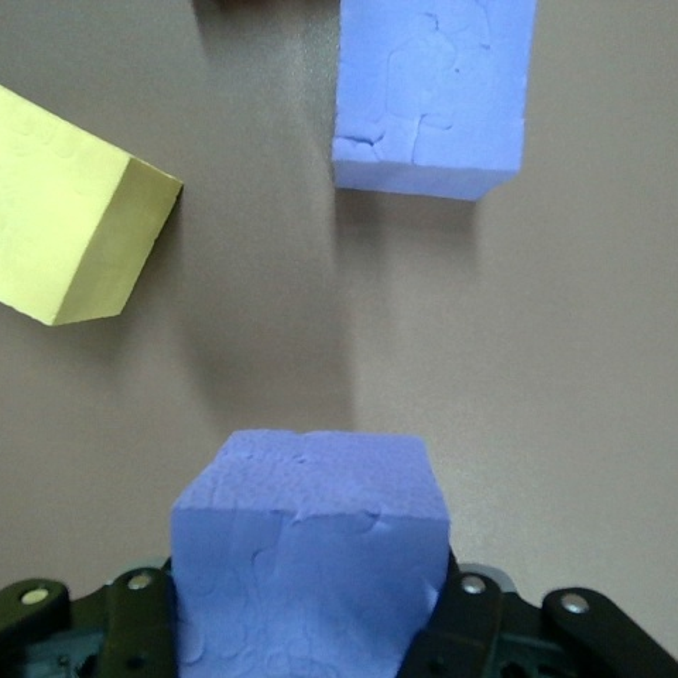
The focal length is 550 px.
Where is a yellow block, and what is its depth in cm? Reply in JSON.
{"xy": [23, 208], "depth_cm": 17.5}
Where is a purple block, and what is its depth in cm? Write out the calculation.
Position in the image: (312, 536)
Edges: (173, 554), (447, 554)
Apparent size = 447 − 173 = 274 px
True size ≈ 5.6 cm
Distance from the camera = focal length × true size ÷ apparent size = 550 × 5.6 ÷ 274 = 11.2 cm
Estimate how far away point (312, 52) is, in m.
0.229
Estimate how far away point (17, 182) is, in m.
0.174
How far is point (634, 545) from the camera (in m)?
0.259
